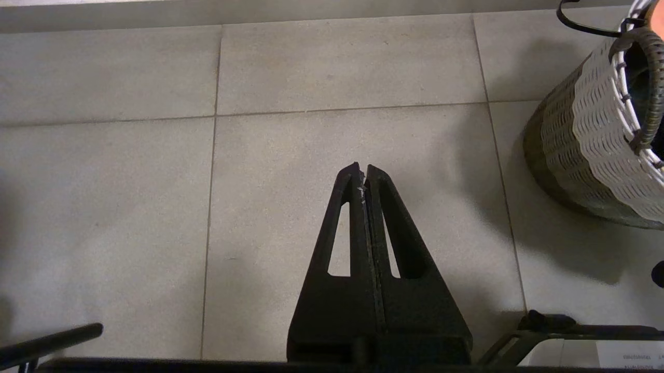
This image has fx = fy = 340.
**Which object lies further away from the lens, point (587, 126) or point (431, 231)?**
Point (431, 231)

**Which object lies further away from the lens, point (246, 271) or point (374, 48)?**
Point (374, 48)

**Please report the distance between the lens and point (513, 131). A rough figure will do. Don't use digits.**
Twenty-eight inches

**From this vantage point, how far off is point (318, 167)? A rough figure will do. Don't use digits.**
Twenty-seven inches

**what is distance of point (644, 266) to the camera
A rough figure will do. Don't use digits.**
Twenty-five inches

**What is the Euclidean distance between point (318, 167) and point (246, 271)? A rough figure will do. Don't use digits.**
Ten inches

